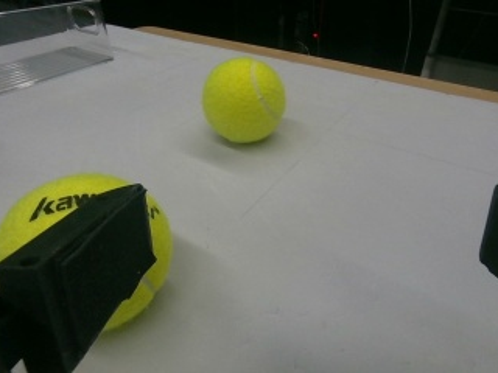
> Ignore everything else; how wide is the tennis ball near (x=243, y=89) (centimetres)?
Roughly 6.1 centimetres.
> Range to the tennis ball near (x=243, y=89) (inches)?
It's 9.3 inches away.
